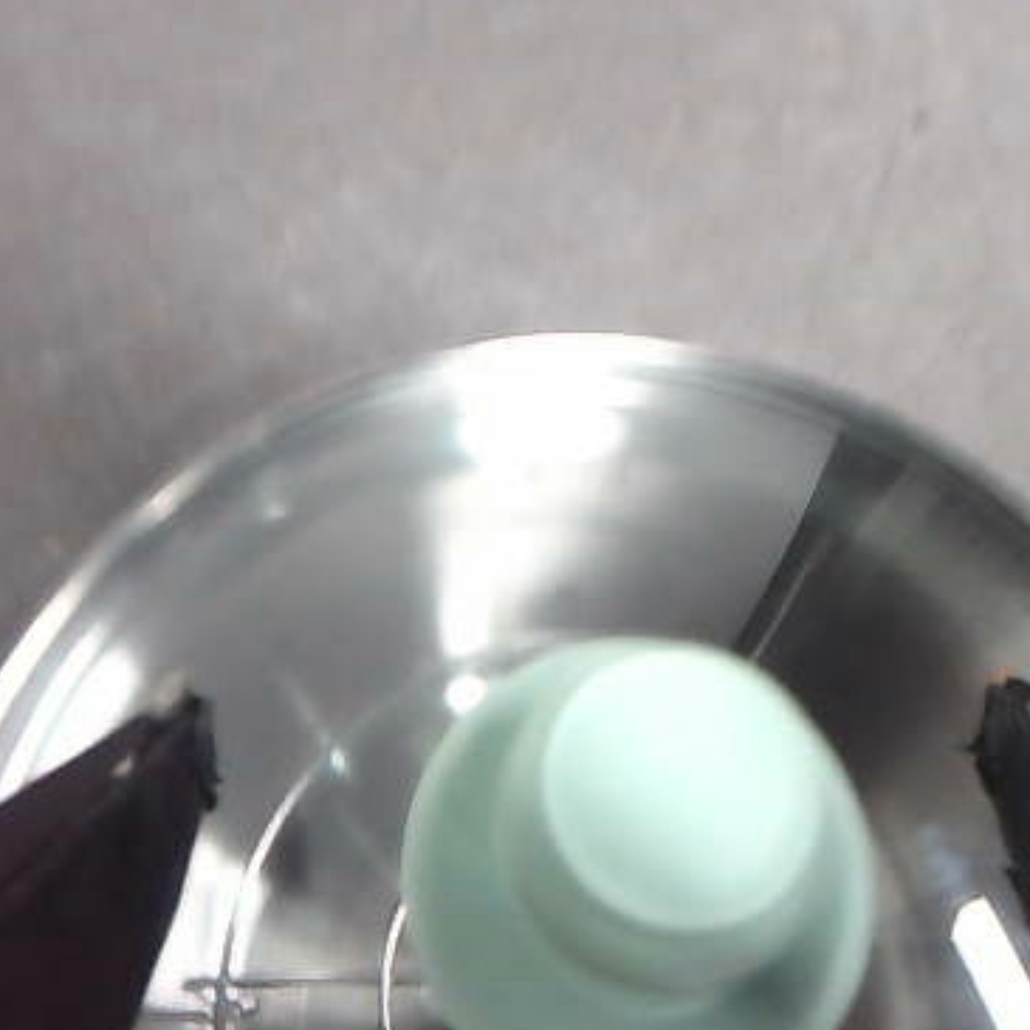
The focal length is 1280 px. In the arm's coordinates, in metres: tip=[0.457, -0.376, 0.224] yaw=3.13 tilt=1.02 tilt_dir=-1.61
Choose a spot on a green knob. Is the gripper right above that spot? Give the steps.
Green knob: pixel (641, 856)
Where the gripper would land: (610, 727)
Error right in the image ≈ 0.002 m
Error up in the image ≈ -0.013 m
Image right, in the arm's axes = (cos(yaw), sin(yaw)) = (cos(3.13), sin(3.13)) = (-1.000, 0.012)
Image up, in the arm's axes = (-sin(yaw), cos(yaw)) = (-0.012, -1.000)
Move = error right · image right + error up · image up = 0.002 · (-1.000, 0.012) + (-0.013) · (-0.012, -1.000) = (-0.002, 0.013) m
New position = tip + move = (0.457, -0.376) + (-0.002, 0.013) = (0.455, -0.363) m
Length of the move = √((-0.002)² + 0.013²) = 0.013 m
Lined up (within 0.02 m)? 0.013 < 0.02, so yes
